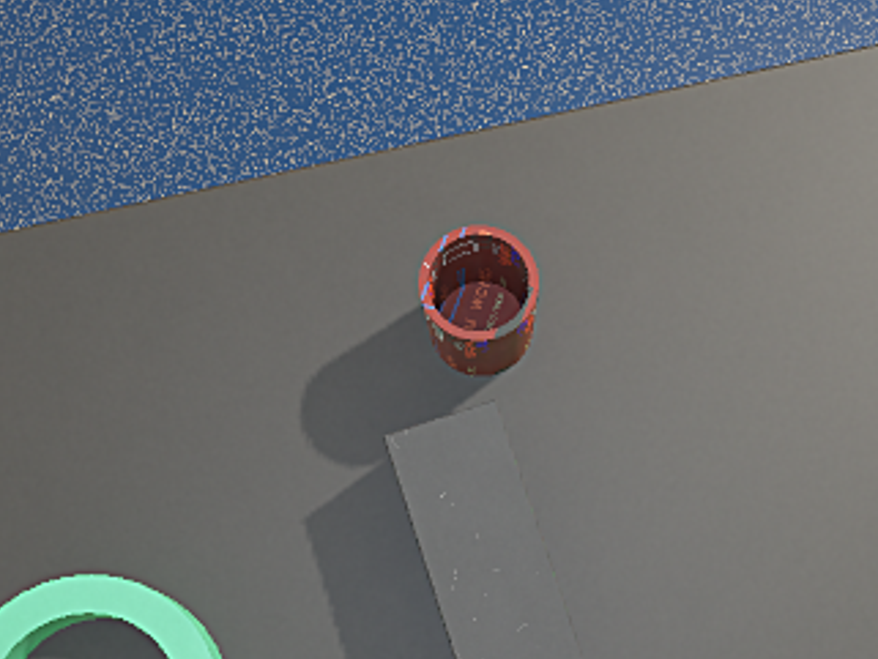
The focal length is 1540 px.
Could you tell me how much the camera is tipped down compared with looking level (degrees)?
74 deg

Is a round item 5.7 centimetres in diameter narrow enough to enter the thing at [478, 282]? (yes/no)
no

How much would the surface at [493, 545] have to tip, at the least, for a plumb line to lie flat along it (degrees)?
90 deg

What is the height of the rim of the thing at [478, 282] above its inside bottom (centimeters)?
5.9 centimetres

